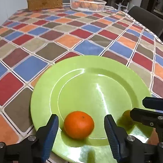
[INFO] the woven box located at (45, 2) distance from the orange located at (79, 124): 81.7 centimeters
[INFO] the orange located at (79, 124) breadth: 3.9 centimeters
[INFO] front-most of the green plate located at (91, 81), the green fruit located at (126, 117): the green fruit
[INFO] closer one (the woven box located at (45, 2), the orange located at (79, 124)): the orange
